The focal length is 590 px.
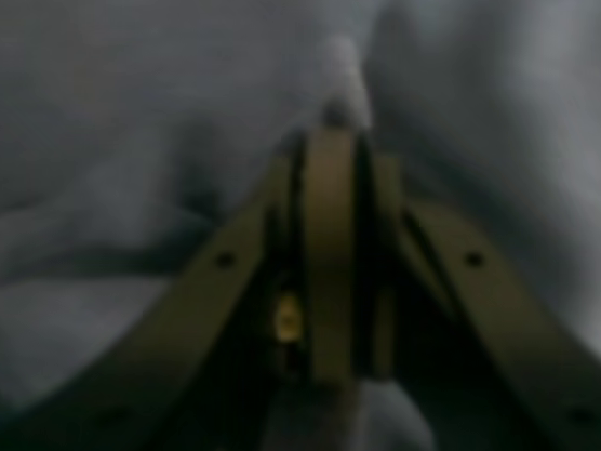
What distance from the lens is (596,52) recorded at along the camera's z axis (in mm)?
138

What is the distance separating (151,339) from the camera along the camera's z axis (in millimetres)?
71

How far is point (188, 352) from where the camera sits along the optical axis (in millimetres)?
69

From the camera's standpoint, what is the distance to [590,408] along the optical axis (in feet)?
0.182

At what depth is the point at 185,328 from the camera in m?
0.073

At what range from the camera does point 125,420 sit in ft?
0.193

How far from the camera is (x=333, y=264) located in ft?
0.322

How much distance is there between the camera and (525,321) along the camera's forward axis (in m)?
0.068
